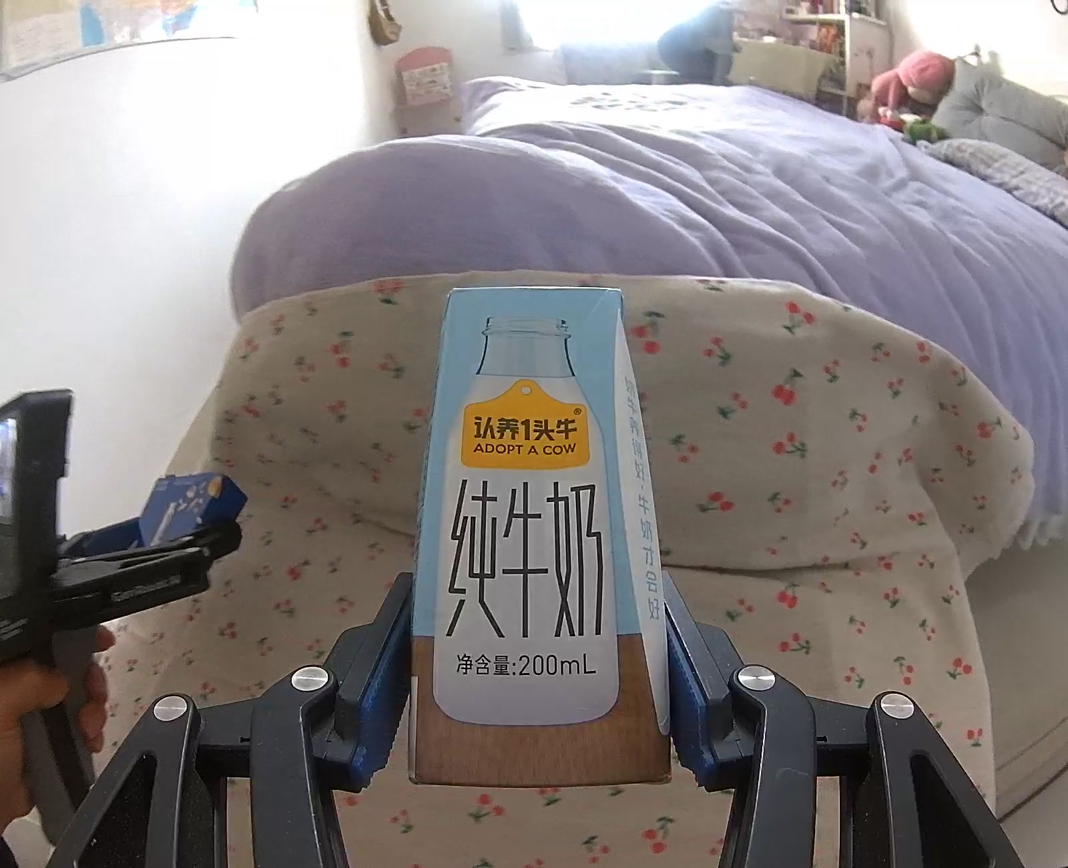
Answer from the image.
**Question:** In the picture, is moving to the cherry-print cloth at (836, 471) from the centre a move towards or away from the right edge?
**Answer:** towards

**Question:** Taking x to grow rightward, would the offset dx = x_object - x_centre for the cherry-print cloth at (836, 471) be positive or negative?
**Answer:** positive

